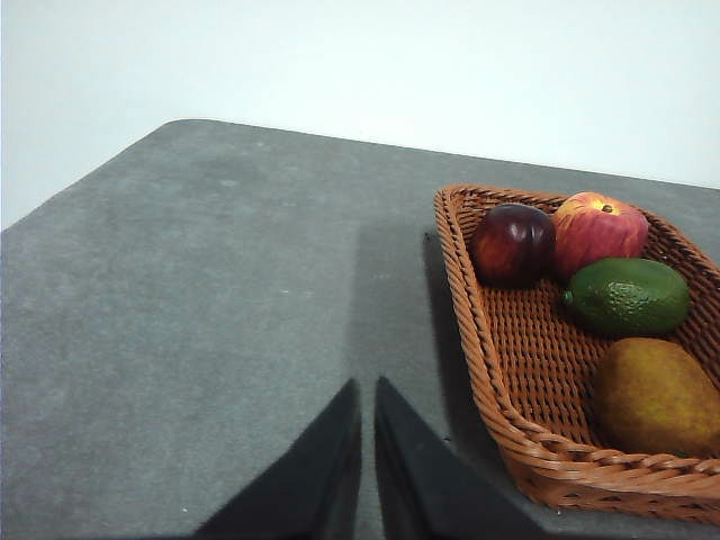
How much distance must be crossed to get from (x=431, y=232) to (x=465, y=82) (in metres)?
0.288

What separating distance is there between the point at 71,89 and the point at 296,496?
0.780m

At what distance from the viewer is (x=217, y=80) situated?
0.685m

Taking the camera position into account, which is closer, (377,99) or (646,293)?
(646,293)

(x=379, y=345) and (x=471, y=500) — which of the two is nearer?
(x=471, y=500)

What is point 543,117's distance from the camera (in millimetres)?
701

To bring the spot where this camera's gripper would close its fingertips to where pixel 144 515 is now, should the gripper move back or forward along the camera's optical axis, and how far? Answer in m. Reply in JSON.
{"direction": "forward", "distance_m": 0.095}

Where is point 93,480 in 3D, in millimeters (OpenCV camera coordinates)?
(-123, 94, 229)

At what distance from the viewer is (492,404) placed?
214mm

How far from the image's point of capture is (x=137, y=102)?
0.701 metres

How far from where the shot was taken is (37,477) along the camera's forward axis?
227 millimetres

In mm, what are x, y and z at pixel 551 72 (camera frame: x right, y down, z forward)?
(239, -259, 669)

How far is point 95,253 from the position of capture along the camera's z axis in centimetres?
38.9

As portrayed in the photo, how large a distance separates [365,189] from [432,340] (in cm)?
26.8

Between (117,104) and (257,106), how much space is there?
0.190 metres

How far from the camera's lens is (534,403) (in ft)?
0.960

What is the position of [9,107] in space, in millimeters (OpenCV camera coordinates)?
(-495, -226, 705)

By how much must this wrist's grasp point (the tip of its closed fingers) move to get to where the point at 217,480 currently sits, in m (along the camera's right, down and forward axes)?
(-0.071, 0.068, 0.114)

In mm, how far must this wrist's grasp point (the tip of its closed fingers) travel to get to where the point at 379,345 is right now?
214

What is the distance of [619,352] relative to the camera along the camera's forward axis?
0.899 feet

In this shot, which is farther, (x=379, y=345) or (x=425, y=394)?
(x=379, y=345)

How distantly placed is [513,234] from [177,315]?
9.44 inches

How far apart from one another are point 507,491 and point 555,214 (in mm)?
230

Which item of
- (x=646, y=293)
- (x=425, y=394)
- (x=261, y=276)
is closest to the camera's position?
(x=425, y=394)

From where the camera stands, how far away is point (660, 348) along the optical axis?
0.893ft

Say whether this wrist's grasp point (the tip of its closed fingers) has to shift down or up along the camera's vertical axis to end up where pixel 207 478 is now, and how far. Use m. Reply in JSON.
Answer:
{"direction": "down", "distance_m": 0.066}

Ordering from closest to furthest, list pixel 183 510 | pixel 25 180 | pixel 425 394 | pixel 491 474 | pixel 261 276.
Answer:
1. pixel 183 510
2. pixel 491 474
3. pixel 425 394
4. pixel 261 276
5. pixel 25 180
